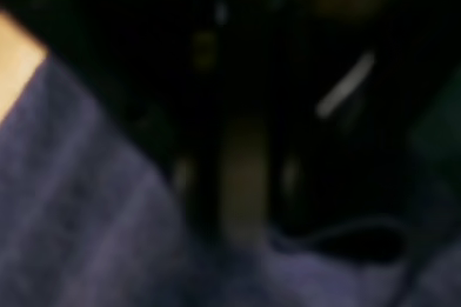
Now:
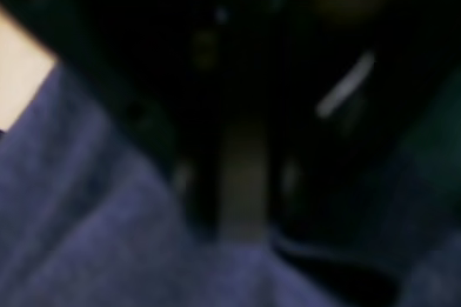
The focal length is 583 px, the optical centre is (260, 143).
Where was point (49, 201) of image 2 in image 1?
[33, 208]
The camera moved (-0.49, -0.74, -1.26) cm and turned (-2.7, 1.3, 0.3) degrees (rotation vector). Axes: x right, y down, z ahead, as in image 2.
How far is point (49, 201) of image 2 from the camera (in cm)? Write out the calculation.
Match in image 1: (33, 208)
Lens distortion: too large to triangulate
Depth ≈ 19.3 cm
